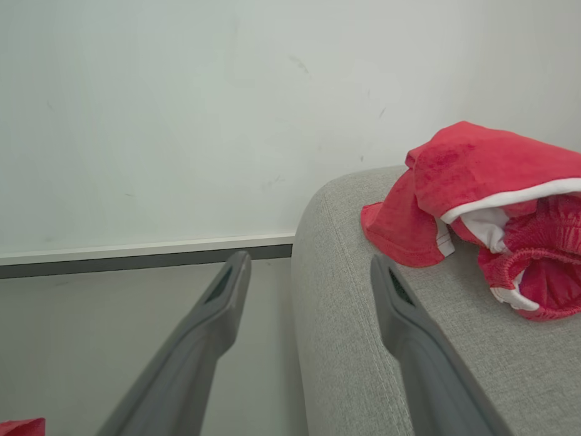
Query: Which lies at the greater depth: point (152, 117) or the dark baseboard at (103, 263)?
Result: The dark baseboard at (103, 263)
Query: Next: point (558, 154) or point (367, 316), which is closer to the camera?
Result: Point (558, 154)
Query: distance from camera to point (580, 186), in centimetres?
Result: 14.1 centimetres
